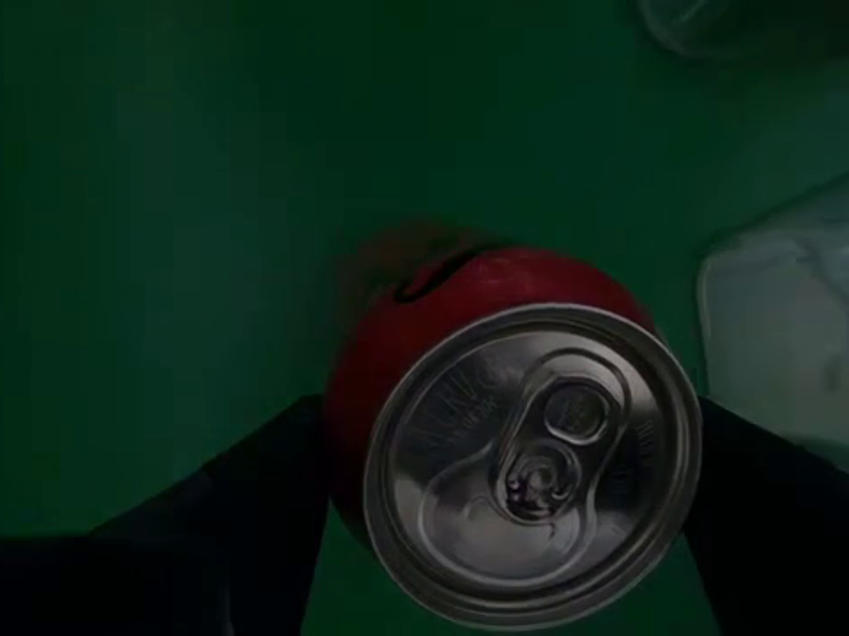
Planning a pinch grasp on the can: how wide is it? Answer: about 5.1 centimetres
